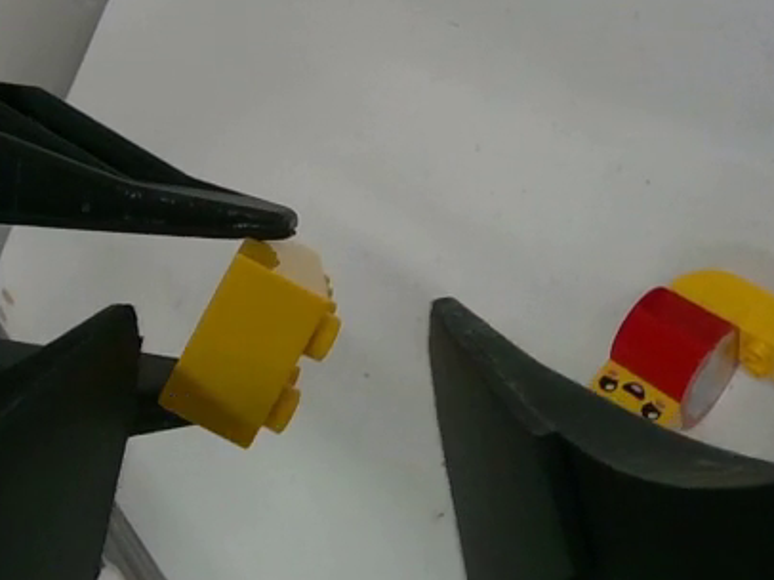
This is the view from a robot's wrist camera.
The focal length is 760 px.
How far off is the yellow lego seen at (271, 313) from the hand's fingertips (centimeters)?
Around 1.5 centimeters, I'd say.

